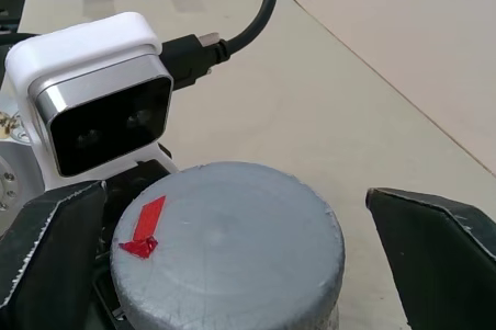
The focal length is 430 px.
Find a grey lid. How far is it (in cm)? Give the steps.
Position in the image: (240, 276)
Edges: (112, 263), (344, 263)
Apparent span = 344 - 112 = 232 px
Actual span ≈ 4.6 cm
Distance = focal length · actual span / apparent span = 430 · 4.6 / 232 = 8.5 cm
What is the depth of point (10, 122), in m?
0.214
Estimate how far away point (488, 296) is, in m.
0.064
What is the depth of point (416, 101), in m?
0.437
